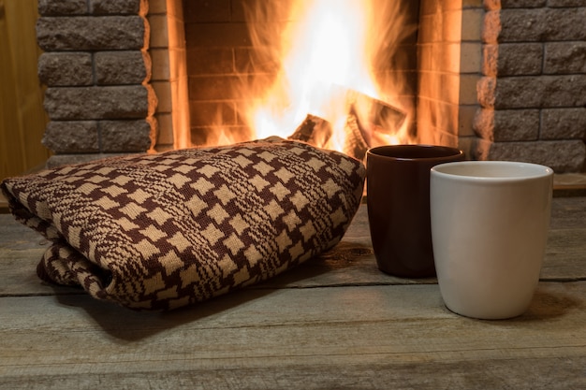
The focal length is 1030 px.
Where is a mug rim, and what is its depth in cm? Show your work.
Pixel: (491, 171)
Edges: (431, 170), (552, 171)
Apparent span = √((552 - 431)² + (171 - 170)²) = 121 px
Physical span ≈ 8.8 cm
Depth = focal length · physical span / apparent span = 1030 · 8.8 / 121 = 74.9 cm
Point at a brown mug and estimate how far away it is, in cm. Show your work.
Pixel: (402, 206)
Edges: (400, 276), (405, 145)
Apparent span = √((405 - 400)² + (276 - 145)²) = 131 px
Physical span ≈ 10.0 cm
Depth = focal length · physical span / apparent span = 1030 · 10.0 / 131 = 78.6 cm
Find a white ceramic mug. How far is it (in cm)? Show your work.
Pixel: (490, 234)
Edges: (484, 318), (493, 161)
Apparent span = √((493 - 484)² + (318 - 161)²) = 157 px
Physical span ≈ 10.7 cm
Depth = focal length · physical span / apparent span = 1030 · 10.7 / 157 = 70.2 cm
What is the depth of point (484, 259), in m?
0.696
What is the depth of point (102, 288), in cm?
71.3
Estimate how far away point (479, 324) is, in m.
0.712
